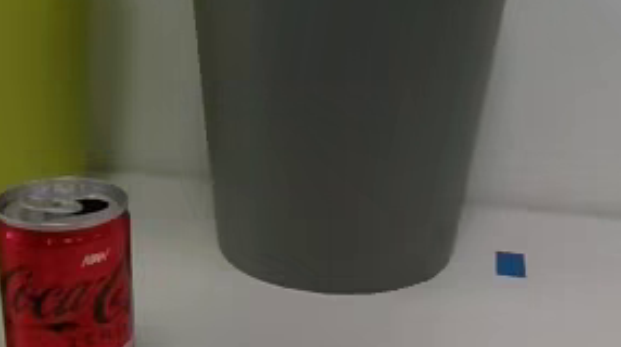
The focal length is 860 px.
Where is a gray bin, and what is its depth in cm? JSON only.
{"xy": [344, 81], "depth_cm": 45.6}
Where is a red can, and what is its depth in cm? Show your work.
Location: (66, 270)
Opposite edges: (3, 316), (131, 310)
Apparent size = √((131 − 3)² + (316 − 310)²) = 128 px
Real size ≈ 5.0 cm
Distance = focal length × real size / apparent size = 860 × 5.0 / 128 = 33.6 cm
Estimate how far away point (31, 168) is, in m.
0.544
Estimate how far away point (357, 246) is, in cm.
50.1
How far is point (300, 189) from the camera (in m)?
0.487
